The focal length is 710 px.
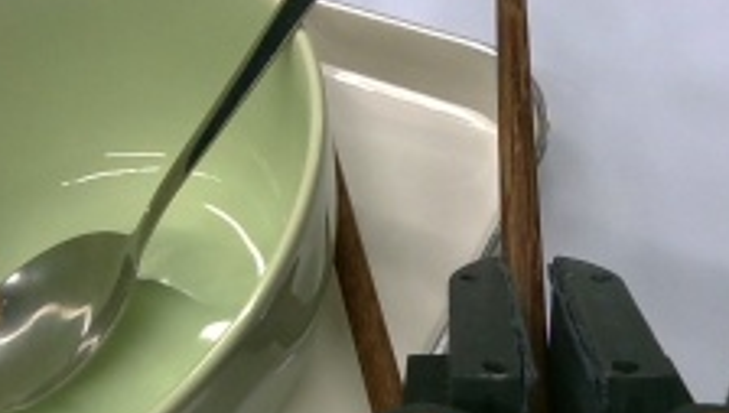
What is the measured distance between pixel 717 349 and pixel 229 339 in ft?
0.353

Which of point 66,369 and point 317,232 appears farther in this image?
point 66,369

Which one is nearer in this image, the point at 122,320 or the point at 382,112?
the point at 122,320

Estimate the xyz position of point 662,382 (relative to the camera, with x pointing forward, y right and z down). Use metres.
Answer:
(0.071, 0.032, 0.019)

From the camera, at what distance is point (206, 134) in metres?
0.137

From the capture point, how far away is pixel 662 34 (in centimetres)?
19.3

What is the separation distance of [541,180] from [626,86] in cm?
3.8

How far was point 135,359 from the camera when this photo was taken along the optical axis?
0.527 feet

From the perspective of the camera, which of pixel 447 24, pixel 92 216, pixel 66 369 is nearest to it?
pixel 66 369

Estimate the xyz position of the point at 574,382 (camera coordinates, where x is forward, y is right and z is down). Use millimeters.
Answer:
(80, 25, 21)

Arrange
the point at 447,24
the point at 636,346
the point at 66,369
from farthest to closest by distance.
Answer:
the point at 447,24 → the point at 66,369 → the point at 636,346

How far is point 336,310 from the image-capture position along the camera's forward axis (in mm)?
166

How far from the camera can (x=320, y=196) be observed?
0.108 meters

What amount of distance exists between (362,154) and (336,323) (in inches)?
1.93

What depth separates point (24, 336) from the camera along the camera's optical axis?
6.27 inches

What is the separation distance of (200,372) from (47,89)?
104 millimetres

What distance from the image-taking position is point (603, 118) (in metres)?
0.183

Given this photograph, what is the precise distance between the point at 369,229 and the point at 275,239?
0.090 feet

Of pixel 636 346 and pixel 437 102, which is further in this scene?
pixel 437 102

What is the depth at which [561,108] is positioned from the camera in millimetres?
187

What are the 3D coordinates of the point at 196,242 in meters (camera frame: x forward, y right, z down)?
(0.172, -0.038, 0.009)

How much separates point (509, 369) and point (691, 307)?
0.314ft

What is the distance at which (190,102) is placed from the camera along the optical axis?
6.51 inches
